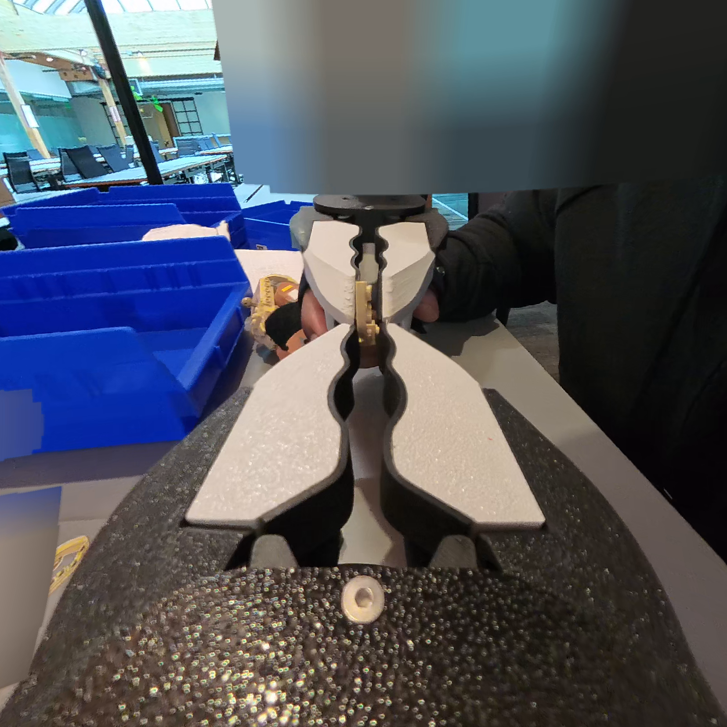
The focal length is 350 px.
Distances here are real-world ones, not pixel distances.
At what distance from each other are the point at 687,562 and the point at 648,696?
0.646 ft

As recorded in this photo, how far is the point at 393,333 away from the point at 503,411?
0.147ft

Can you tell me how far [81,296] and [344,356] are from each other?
0.424m

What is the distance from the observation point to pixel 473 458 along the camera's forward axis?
2.94 inches

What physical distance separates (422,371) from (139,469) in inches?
9.40

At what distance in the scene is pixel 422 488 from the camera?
0.224 feet

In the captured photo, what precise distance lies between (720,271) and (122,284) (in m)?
0.493

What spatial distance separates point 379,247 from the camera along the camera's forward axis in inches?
7.43

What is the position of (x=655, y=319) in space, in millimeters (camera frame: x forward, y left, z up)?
(207, -173, 26)

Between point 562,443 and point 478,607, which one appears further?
point 562,443

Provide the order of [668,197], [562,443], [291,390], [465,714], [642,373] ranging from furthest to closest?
[562,443] > [642,373] > [668,197] > [291,390] > [465,714]

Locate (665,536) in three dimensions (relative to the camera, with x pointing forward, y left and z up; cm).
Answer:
(18.8, -16.2, -9.2)

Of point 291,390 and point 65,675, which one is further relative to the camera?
point 291,390

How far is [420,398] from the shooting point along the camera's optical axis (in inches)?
3.57

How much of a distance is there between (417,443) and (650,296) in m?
0.214

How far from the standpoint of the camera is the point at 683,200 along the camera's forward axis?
0.186m

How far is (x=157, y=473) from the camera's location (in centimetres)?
7.2

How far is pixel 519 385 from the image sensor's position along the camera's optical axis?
0.299 metres

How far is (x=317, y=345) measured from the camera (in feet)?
0.366

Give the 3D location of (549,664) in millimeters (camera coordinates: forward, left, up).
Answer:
(43, -23, -37)

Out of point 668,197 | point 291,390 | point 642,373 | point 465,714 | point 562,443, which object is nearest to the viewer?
point 465,714

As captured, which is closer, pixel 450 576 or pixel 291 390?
pixel 450 576

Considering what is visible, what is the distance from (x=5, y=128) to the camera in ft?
16.362
